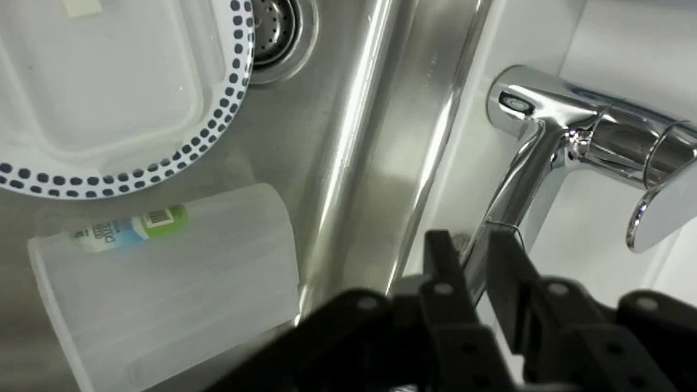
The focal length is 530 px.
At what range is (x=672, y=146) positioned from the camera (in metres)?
0.334

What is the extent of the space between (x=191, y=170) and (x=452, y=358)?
0.449 metres

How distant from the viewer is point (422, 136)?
0.494 m

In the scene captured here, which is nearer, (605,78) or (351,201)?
(605,78)

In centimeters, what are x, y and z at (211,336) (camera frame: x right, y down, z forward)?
(-12.6, 13.0, 49.6)

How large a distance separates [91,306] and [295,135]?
23.9 cm

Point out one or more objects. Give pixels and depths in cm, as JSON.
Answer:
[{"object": "faucet handle", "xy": [689, 194], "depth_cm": 31.3}]

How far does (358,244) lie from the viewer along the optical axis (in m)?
0.578

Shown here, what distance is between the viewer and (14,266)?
465 mm

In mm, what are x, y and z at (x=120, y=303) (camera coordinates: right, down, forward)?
(-184, 87, 438)

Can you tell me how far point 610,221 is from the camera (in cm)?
44.1

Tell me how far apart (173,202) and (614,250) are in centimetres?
39.7

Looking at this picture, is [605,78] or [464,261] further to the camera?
[605,78]

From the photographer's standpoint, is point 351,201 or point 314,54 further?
point 351,201

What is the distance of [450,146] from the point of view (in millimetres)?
468

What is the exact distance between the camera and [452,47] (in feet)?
1.525

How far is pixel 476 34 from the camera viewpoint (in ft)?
1.455

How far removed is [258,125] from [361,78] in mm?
110
